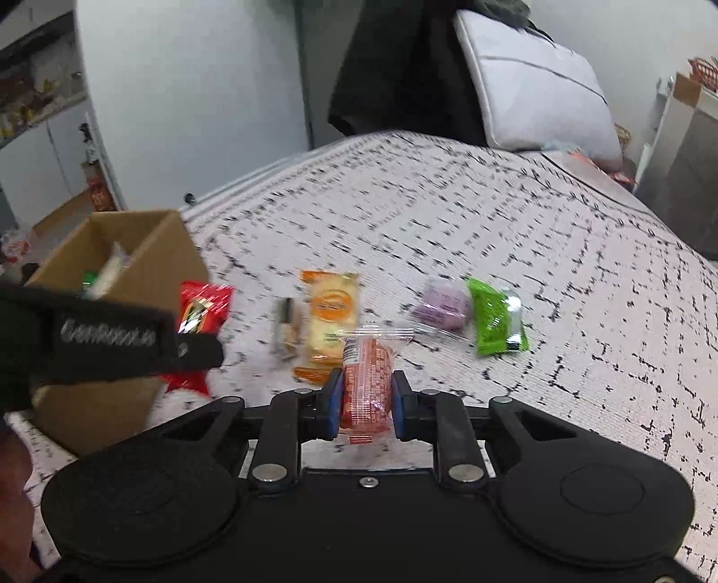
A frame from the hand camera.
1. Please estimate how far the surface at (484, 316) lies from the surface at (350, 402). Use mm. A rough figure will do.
134
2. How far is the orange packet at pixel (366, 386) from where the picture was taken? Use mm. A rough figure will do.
127
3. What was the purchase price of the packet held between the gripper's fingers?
Cannot be determined from the photo.
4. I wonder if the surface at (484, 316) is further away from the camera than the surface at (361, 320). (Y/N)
N.
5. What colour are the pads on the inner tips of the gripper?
Blue.
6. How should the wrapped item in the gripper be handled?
Grip gently to avoid crushing it.
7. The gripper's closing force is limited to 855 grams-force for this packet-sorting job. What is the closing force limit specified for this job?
855 grams-force.
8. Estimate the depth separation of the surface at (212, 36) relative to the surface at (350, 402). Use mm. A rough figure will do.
765
